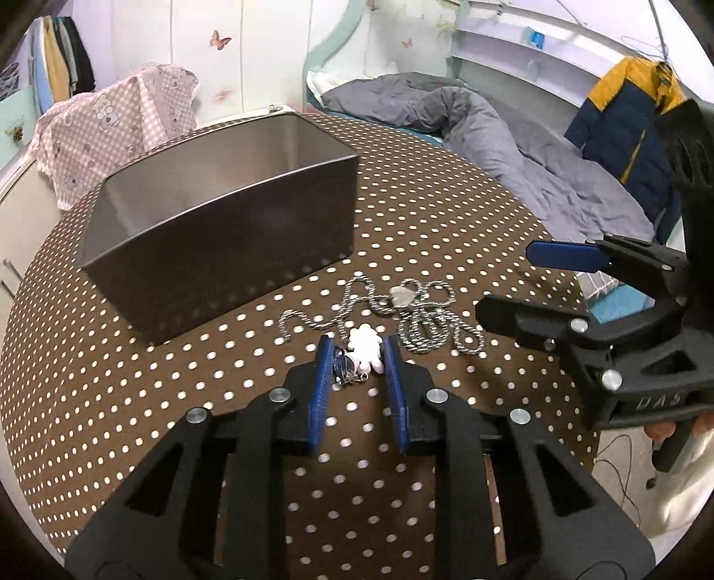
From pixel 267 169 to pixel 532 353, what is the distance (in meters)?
0.22

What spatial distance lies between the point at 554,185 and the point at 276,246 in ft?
3.12

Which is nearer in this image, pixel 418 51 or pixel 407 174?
pixel 407 174

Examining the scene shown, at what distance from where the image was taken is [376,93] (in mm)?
1157

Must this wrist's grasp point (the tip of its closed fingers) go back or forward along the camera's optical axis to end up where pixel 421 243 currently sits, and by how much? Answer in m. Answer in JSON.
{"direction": "forward", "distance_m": 0.053}

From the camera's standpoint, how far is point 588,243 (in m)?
0.13

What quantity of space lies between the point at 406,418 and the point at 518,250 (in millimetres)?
176

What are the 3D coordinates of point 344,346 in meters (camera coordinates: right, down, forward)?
(-0.007, 0.034, 0.132)

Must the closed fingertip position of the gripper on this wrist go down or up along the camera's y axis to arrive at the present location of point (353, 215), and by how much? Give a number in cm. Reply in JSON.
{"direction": "up", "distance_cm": 6.8}

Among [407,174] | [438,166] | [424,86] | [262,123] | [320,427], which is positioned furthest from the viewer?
[424,86]

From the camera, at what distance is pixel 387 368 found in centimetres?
10.1

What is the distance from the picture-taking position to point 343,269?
165mm

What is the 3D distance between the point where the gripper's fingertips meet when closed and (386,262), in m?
0.06

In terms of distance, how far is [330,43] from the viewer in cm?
118.1

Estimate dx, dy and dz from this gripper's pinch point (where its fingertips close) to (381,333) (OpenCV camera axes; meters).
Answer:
(0.012, -0.006, 0.007)

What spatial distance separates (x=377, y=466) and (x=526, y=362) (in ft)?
0.32

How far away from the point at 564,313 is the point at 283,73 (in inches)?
68.21

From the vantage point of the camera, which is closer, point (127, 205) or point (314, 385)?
point (314, 385)

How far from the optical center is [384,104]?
107.6cm

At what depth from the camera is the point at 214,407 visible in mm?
104

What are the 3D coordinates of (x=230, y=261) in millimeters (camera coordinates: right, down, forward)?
(-59, -7, 117)

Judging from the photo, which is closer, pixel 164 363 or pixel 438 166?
pixel 164 363

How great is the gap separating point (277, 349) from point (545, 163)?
1132mm

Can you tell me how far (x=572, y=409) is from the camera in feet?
0.35

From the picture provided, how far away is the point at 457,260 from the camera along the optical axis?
17.6 centimetres

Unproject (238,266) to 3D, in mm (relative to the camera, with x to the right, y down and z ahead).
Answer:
(-57, -5, 123)

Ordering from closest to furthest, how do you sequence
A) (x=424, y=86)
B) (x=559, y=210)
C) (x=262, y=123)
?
(x=262, y=123), (x=559, y=210), (x=424, y=86)
